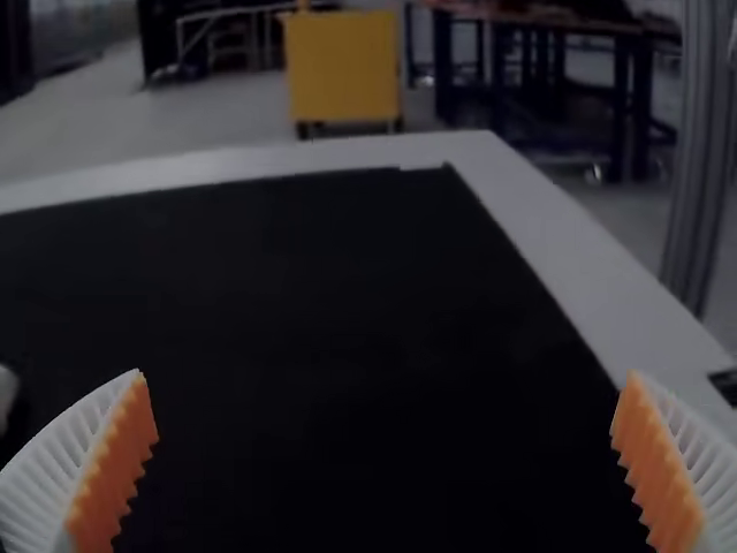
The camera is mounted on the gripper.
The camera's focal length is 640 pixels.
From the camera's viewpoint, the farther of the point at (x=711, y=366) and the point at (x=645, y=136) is the point at (x=645, y=136).
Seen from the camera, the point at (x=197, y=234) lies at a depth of 72.1 cm.
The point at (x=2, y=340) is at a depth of 51.5 cm.
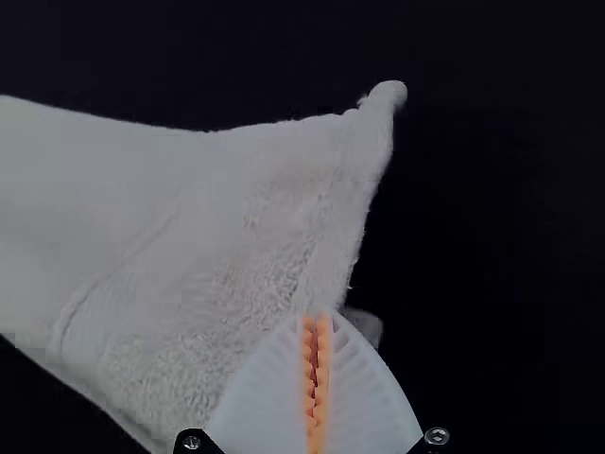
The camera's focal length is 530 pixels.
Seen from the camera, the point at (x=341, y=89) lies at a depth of 22.0 cm.
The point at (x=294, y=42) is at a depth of 23.8 cm.
